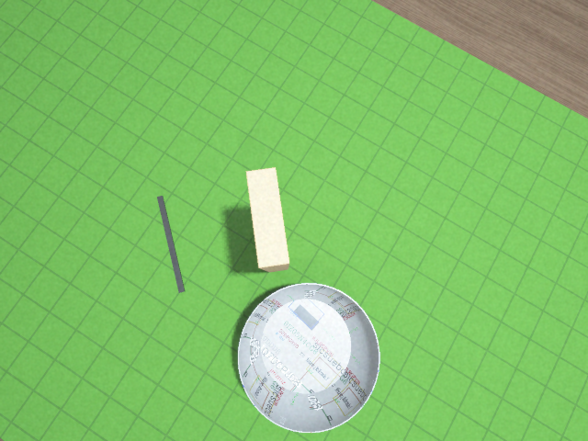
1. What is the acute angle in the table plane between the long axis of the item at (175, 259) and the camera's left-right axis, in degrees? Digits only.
74
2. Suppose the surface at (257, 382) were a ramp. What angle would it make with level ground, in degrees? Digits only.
68
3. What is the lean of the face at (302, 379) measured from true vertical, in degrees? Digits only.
90
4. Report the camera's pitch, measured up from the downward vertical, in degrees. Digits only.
10
